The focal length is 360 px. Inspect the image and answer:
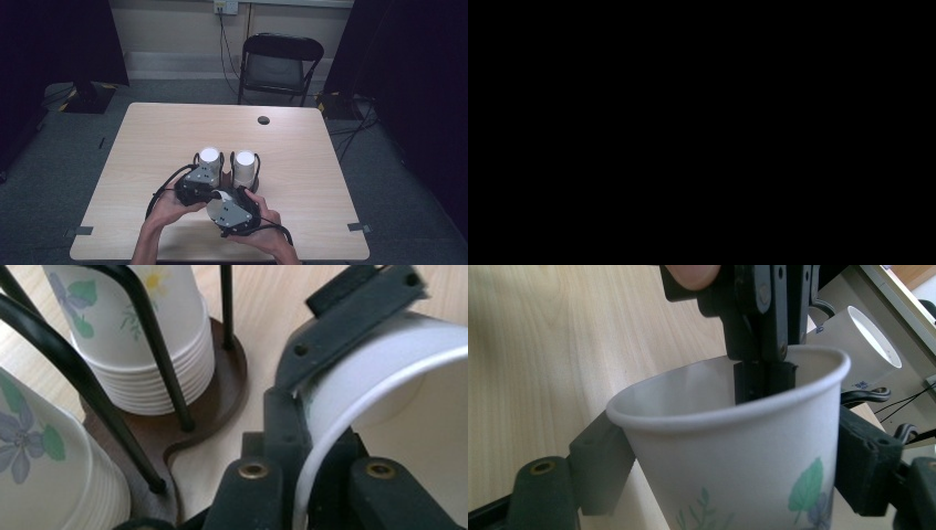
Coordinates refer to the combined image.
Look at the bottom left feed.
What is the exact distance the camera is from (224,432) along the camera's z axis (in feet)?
0.73

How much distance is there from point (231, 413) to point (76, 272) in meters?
0.12

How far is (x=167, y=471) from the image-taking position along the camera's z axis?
0.20m

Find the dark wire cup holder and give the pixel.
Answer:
(196, 415)

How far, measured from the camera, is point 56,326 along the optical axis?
273 millimetres

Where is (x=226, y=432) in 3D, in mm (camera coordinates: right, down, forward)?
(-4, 21, 222)

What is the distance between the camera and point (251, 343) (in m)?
0.26

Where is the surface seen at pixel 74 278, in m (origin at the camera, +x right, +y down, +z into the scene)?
(-0.060, -0.045, 0.140)

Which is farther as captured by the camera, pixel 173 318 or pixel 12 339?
pixel 12 339

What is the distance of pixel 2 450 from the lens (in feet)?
0.34

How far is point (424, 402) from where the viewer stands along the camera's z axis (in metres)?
0.14

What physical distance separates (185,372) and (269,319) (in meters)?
0.10

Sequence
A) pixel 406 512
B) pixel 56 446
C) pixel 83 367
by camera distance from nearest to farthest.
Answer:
pixel 406 512 < pixel 83 367 < pixel 56 446

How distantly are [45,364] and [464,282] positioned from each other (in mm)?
329

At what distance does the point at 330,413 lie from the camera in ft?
0.24

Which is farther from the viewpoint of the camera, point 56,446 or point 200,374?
point 200,374

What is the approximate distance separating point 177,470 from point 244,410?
55mm

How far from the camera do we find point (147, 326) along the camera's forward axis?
13.8cm
